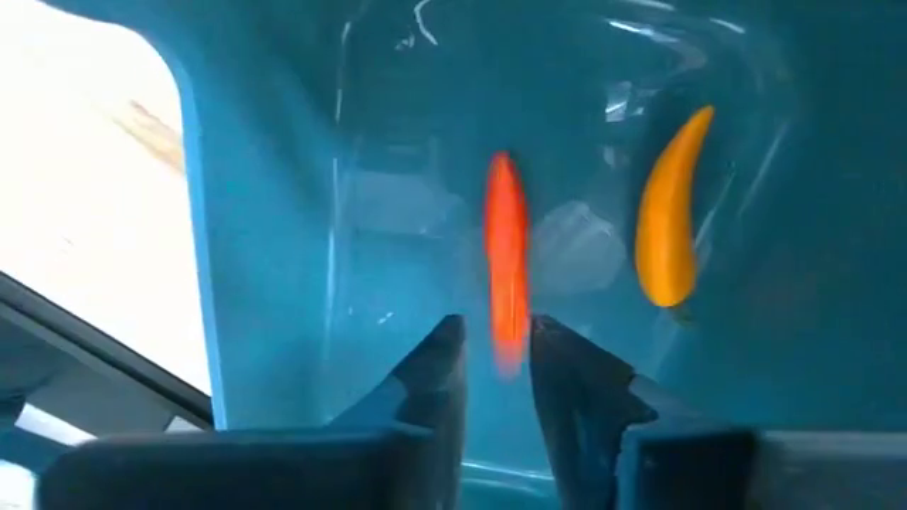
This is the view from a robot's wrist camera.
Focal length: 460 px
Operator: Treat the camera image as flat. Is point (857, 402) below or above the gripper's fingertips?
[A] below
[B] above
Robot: A
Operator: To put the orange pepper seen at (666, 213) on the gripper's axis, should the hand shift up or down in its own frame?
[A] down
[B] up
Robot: B
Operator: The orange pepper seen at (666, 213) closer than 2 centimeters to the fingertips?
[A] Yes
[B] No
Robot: B
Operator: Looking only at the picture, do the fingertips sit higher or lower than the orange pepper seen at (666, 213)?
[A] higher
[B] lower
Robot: B
